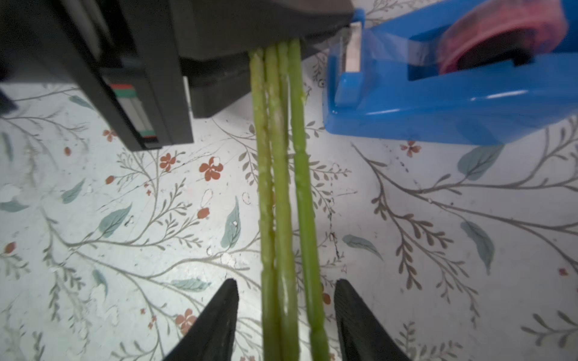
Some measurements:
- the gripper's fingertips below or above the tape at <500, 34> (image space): below
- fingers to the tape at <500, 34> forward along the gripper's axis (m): 0.03
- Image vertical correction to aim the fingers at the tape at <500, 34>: up
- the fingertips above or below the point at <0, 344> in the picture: above
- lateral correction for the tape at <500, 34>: right
